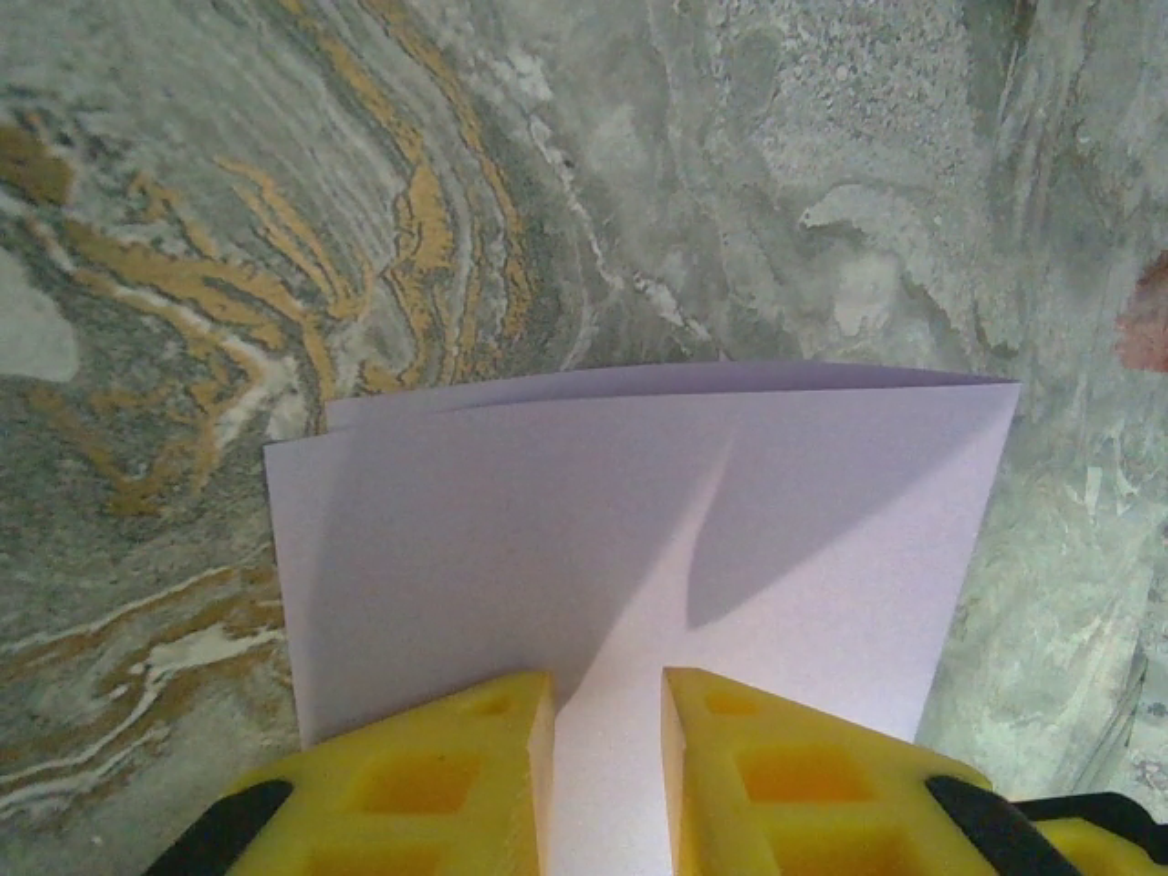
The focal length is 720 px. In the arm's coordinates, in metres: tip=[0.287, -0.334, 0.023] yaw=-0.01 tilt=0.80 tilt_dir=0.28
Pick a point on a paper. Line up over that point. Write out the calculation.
Paper: pixel (639, 530)
Going straight down, the gripper lands at: (573, 690)
Error right in the picture: about 0.012 m
Error up in the picture: about 0.020 m
Picture right, in the arm's axes = (cos(yaw), sin(yaw)) = (cos(-0.01), sin(-0.01)) = (1.000, -0.010)
Picture up, in the arm's axes = (-sin(yaw), cos(yaw)) = (0.010, 1.000)
Move = error right * picture right + error up * picture up = 0.012 * (1.000, -0.010) + 0.020 * (0.010, 1.000) = (0.012, 0.020) m
Goal = tip + move = (0.287, -0.334) + (0.012, 0.020) = (0.299, -0.314) m
Distance to move = sqrt(0.012^2 + 0.020^2) = 0.023 m
Lined up to begin with (within 0.02 m)? 0.023 >= 0.02, so no
